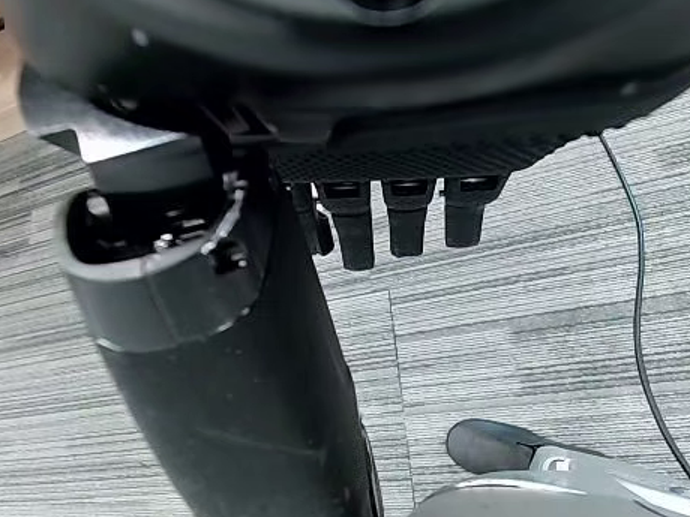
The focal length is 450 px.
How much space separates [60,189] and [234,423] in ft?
3.431

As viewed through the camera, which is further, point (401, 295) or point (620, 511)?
point (401, 295)

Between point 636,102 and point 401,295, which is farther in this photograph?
point 401,295

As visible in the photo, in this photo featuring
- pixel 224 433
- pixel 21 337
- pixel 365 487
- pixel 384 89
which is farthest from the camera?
pixel 21 337

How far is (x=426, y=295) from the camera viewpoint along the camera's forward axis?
615 millimetres

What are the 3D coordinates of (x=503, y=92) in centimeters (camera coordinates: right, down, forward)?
(1.8, -1.9, 5.3)

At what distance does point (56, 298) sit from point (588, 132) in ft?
3.242

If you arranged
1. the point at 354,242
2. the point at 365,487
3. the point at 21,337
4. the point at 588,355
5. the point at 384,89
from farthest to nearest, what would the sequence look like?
the point at 21,337, the point at 588,355, the point at 354,242, the point at 365,487, the point at 384,89

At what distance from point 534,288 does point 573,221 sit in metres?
0.100

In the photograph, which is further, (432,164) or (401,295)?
(401,295)

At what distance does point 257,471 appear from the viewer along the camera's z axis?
0.255 feet

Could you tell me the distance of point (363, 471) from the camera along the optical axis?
9.4 centimetres

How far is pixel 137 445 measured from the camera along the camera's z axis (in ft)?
2.311

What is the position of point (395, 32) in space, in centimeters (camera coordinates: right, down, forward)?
(0.5, -2.2, 4.7)

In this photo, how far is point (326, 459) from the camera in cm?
8.2

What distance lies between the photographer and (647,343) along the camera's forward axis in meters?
0.518

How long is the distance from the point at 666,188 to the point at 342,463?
2.059 ft

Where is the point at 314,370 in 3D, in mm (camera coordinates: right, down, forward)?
(-5, 19, 75)

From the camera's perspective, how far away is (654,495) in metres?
0.120

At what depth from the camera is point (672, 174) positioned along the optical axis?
1.838 ft

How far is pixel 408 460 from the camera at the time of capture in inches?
22.31

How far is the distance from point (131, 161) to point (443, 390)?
569mm

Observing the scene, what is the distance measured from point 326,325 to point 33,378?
0.965 meters
